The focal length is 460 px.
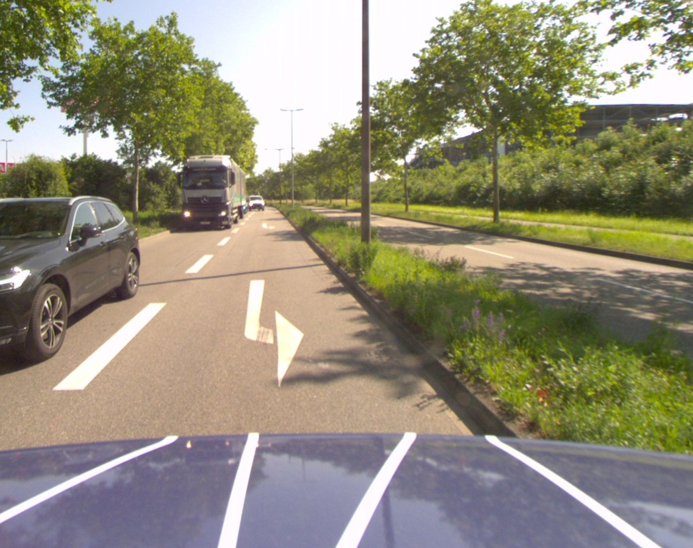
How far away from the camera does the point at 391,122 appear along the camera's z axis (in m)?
36.4

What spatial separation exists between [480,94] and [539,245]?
9729 mm

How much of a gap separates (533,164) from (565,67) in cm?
2527

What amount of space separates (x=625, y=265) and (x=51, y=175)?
26966 mm

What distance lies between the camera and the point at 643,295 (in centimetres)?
943

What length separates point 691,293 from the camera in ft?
31.7

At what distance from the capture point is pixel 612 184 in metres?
33.0

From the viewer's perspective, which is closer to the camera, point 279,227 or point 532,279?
point 532,279

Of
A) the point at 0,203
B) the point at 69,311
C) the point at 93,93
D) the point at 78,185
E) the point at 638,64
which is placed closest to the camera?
the point at 69,311

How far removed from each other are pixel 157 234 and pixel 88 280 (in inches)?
573

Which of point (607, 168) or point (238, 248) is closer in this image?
point (238, 248)

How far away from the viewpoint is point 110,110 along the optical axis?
17544 mm

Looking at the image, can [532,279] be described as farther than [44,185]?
No

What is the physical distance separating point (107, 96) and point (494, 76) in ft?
58.4

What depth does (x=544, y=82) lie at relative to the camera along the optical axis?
920 inches

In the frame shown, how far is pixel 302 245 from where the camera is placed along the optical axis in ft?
52.2

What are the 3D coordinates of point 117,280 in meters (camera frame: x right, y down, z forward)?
(-3.31, 0.13, 6.23)

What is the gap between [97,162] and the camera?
32.7 metres

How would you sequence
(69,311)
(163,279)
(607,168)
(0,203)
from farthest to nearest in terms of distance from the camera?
(607,168) > (0,203) > (163,279) > (69,311)

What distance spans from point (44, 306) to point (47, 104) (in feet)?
65.1

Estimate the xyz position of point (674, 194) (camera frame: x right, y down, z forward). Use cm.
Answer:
(1700, -454, 2846)

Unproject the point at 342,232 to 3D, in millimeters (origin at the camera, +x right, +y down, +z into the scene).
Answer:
(-263, -1341, 14953)

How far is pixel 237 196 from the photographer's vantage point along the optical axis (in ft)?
87.8
